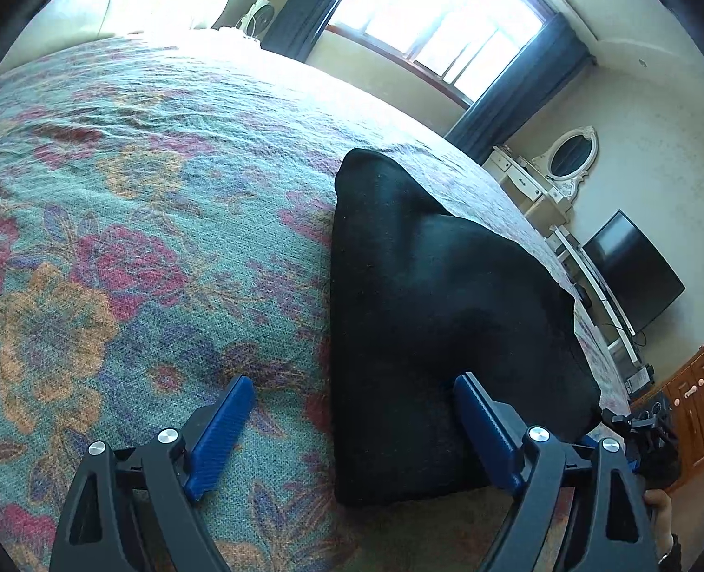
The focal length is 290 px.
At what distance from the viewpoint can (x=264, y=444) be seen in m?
0.094

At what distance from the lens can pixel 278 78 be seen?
1.805ft

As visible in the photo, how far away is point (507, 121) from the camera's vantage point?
2.491m

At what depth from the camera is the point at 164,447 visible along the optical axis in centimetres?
5.8

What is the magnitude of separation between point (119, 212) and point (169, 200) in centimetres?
3.6

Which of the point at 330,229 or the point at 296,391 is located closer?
the point at 296,391

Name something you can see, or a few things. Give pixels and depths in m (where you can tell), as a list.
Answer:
- folded black pants (445, 315): 0.146 m
- bed (120, 222): 0.119 m
- oval mirror (571, 157)
- tv (631, 273)

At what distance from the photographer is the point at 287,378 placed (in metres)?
0.119

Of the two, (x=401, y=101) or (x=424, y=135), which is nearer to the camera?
(x=424, y=135)

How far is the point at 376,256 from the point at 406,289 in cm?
2.5

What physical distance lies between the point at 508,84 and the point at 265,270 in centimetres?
346.3

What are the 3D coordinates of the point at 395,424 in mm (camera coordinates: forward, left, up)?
(104, -18, -56)

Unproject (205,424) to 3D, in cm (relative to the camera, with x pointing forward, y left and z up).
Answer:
(7.3, 4.7, -4.3)

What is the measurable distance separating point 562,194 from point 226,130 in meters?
2.849

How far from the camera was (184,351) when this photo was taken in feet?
0.332

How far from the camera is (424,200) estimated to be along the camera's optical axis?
0.223 m

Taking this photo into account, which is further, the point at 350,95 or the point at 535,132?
the point at 535,132

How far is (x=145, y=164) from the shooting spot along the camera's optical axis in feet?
0.518
